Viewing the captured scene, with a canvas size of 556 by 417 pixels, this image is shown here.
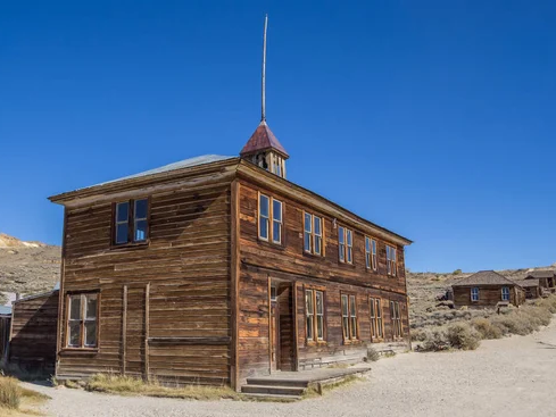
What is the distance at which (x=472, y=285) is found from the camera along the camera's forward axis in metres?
60.7

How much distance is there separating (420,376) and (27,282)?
51965mm

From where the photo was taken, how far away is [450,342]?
28.5m

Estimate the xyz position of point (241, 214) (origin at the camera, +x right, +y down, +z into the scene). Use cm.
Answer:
(-104, 16, 1591)

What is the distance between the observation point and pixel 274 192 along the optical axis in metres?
18.0

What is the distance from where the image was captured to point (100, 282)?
1789cm

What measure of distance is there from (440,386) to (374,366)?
19.1 feet

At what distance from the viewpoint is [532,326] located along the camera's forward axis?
3831 cm

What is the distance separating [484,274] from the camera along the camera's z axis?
6384 centimetres

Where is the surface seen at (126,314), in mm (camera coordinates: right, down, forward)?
(-4624, 3233, 16995)

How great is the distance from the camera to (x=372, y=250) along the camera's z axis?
2668cm

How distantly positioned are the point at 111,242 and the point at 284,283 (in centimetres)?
576

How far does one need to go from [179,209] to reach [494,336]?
81.6 feet

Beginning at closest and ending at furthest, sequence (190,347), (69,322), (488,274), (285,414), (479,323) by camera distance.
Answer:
(285,414) < (190,347) < (69,322) < (479,323) < (488,274)

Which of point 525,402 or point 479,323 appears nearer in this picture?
point 525,402

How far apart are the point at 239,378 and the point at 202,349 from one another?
4.41 feet

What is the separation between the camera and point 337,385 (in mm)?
15829

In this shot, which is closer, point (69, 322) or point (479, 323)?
point (69, 322)

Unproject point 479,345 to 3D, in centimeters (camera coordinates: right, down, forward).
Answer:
(1023, 700, 2883)

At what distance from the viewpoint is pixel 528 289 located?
6855 cm

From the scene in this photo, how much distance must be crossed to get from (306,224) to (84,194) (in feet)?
25.2

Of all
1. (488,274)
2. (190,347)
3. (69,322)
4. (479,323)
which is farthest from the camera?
(488,274)

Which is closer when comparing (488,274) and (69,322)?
(69,322)
